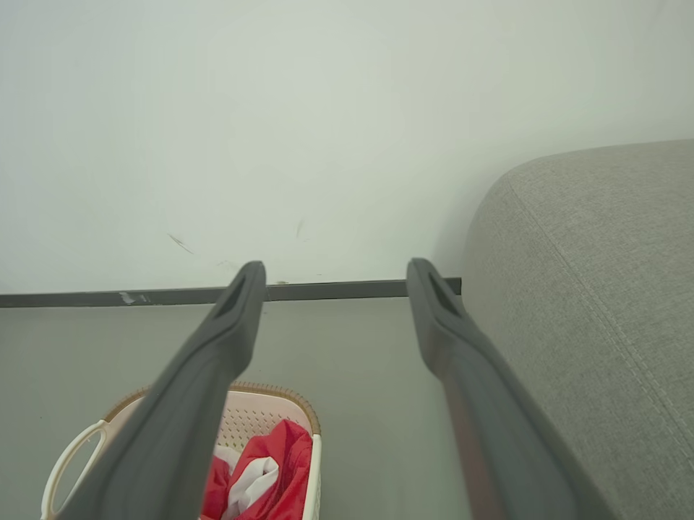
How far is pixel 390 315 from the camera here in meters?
0.71

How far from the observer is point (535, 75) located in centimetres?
46.7

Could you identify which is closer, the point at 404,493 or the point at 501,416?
the point at 501,416

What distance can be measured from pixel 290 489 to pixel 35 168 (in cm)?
69.9

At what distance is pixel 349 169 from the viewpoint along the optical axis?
0.57m

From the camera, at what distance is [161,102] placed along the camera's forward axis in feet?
1.69

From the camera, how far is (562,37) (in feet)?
1.44

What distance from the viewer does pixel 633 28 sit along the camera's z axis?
425mm

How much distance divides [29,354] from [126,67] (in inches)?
26.31

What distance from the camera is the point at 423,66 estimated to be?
0.47 meters

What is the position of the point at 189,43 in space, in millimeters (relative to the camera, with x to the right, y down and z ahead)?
(-212, -294, 461)

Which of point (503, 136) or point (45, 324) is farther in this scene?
point (45, 324)

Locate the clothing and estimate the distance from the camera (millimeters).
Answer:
[270,469], 390 millimeters

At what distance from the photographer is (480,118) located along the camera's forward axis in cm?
50.7

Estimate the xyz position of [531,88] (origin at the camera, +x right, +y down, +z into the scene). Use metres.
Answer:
(0.240, -0.224, 0.478)

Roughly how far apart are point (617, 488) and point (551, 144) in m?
0.45

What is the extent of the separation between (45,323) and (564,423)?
103.0 centimetres

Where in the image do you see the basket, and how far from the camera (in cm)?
(259, 412), 47.0 cm
